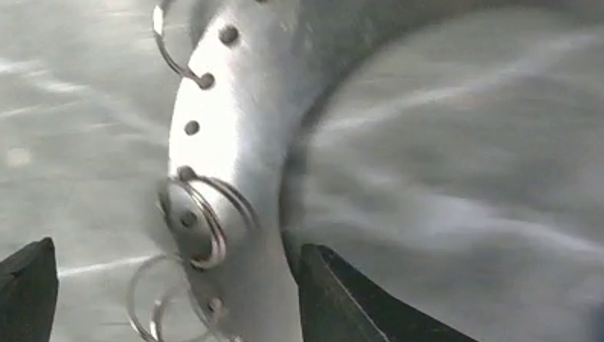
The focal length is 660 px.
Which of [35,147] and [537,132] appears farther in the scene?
[35,147]

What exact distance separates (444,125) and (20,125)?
0.344ft

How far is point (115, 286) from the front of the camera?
173 millimetres

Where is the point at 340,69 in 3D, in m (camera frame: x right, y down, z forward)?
(0.007, -0.021, 0.140)

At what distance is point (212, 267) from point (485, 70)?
7.6 cm

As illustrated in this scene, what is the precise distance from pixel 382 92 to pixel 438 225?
0.031 m

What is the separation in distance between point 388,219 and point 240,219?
0.111 feet

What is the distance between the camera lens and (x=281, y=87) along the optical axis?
144mm

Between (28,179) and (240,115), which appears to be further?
(28,179)

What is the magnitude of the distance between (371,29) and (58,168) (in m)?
0.087

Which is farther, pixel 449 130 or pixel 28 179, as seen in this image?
pixel 28 179

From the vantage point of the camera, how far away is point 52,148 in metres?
0.165

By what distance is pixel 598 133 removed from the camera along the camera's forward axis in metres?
0.134

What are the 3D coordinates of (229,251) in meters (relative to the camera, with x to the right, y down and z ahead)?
(-0.018, 0.019, 0.159)

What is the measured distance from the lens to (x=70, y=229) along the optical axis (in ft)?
0.561

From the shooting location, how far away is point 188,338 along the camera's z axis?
172 millimetres

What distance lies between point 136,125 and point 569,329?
10.5cm

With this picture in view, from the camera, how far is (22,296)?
11.3 centimetres

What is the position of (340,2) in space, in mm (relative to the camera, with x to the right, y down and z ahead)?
(7, -34, 136)

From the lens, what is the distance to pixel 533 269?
14.5 centimetres

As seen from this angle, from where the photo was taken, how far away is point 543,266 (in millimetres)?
144
